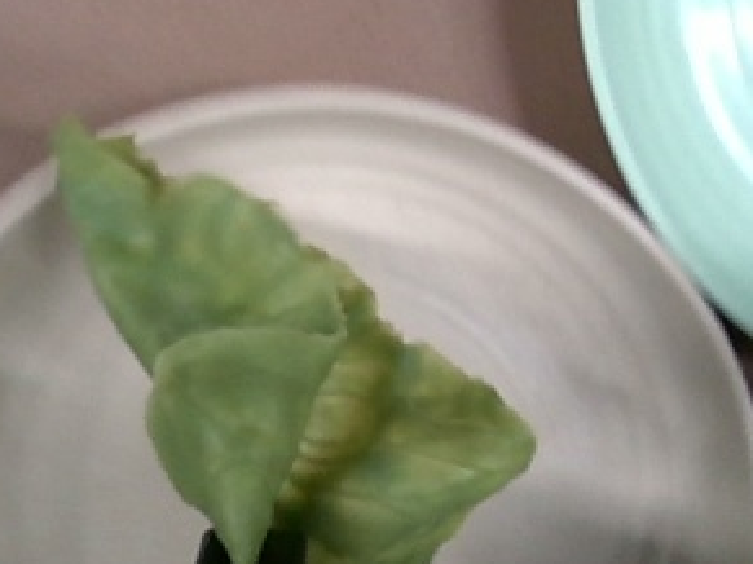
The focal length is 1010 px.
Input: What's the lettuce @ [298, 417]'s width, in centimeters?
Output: 4.0
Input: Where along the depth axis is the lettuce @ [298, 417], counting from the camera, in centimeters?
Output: 14.7
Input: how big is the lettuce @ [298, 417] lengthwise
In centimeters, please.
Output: 7.5
